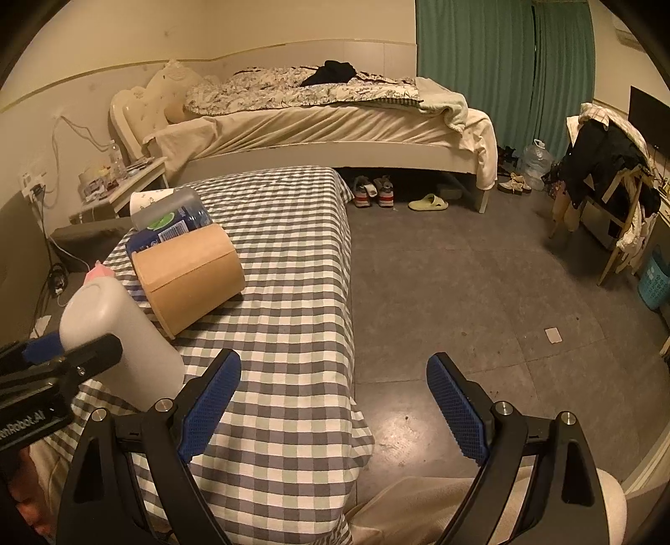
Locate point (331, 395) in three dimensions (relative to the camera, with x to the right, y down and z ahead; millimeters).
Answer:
(-2, 83, 176)

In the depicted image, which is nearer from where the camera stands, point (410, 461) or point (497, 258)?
point (410, 461)

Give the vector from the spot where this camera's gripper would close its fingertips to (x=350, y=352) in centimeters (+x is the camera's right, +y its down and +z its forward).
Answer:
(1.4, 2.9, 10.5)

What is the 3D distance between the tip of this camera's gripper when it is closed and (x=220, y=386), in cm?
6.1

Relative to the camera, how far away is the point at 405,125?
105.5cm

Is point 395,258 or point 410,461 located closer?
point 410,461

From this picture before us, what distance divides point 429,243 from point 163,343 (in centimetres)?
115.4

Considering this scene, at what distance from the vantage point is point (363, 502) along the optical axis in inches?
17.70

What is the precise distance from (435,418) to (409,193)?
4.284 ft

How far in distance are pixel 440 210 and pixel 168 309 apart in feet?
4.805

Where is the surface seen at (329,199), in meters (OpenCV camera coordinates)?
(-0.008, -0.128, 0.388)

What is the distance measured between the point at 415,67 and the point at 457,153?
1.665 m

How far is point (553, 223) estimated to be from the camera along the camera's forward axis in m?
1.267

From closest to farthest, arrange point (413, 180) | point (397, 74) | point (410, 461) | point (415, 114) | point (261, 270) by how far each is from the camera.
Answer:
point (261, 270), point (410, 461), point (415, 114), point (413, 180), point (397, 74)

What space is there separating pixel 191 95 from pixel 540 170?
9.145ft

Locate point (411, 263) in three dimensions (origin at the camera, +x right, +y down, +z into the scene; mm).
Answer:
(322, -74, 1045)

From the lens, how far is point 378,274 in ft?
3.310

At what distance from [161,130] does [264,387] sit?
1.603 meters

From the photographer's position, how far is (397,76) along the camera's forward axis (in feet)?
6.308

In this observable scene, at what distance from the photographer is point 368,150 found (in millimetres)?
1134

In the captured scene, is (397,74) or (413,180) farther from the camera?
(397,74)

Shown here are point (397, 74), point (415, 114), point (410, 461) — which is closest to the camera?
point (410, 461)

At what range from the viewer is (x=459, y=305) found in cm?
87.5

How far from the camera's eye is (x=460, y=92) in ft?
6.472

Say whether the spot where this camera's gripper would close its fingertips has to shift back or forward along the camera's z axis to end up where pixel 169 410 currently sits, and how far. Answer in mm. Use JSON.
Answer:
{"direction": "back", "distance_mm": 65}

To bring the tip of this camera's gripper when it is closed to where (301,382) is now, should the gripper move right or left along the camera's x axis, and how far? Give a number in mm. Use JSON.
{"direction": "left", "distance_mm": 26}

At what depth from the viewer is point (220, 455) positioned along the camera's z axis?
14.0cm
